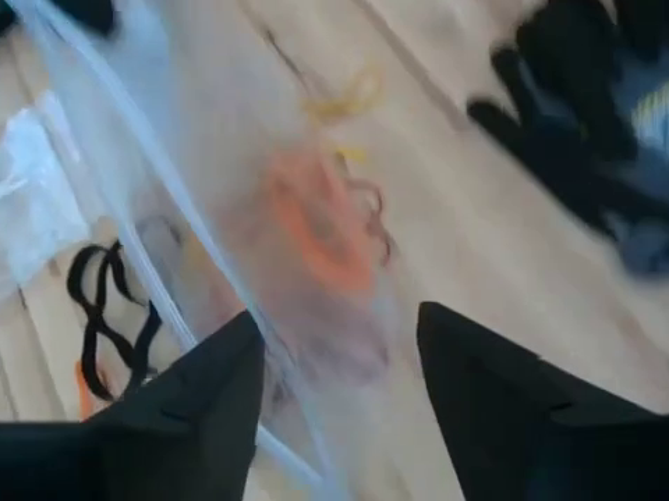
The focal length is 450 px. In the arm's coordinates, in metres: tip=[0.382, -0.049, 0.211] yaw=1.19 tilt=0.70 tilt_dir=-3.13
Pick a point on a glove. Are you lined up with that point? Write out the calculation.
Glove: pixel (629, 89)
Where the gripper would land if it went straight down: (413, 360)
Error right in the image ≈ 0.147 m
Error up in the image ≈ 0.163 m
Image right, in the arm's axes = (cos(yaw), sin(yaw)) = (cos(1.19), sin(1.19)) = (0.372, 0.928)
Image up, in the arm's axes = (-sin(yaw), cos(yaw)) = (-0.928, 0.372)
Move = error right × image right + error up × image up = 0.147 × (0.372, 0.928) + 0.163 × (-0.928, 0.372) = (-0.097, 0.197) m
Goal = tip + move = (0.382, -0.049) + (-0.097, 0.197) = (0.285, 0.148) m
Length of the move = √((-0.097)² + 0.197²) = 0.220 m
Lined up (within 0.02 m)? 0.220 ≥ 0.02, so no
